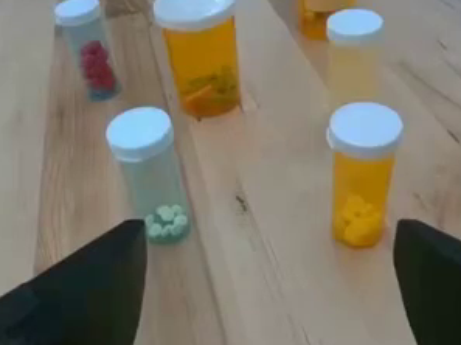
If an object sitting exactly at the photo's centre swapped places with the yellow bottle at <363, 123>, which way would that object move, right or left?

right

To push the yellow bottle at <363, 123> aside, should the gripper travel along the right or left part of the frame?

right

